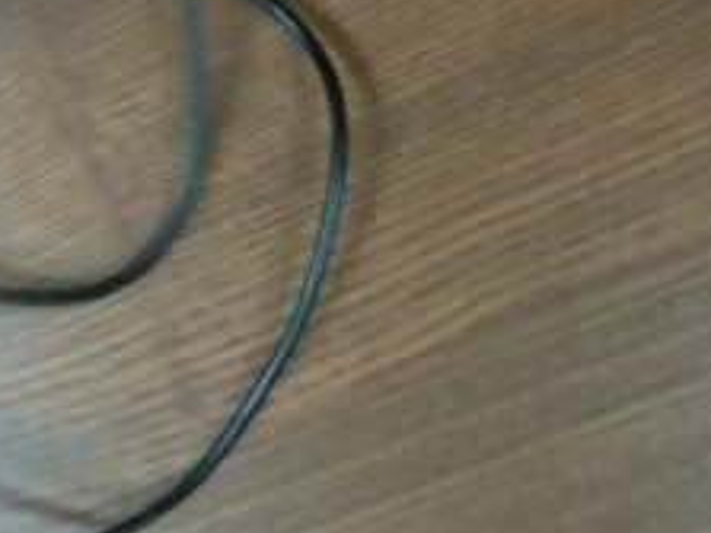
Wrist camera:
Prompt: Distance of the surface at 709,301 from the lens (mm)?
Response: Roughly 226 mm.

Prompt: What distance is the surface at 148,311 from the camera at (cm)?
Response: Around 22.9 cm.

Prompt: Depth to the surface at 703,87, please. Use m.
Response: 0.220 m, roughly.

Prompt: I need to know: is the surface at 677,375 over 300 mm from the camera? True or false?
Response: false

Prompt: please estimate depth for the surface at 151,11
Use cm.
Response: Around 22.1 cm.

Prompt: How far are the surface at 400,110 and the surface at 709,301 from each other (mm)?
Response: Just about 80 mm.

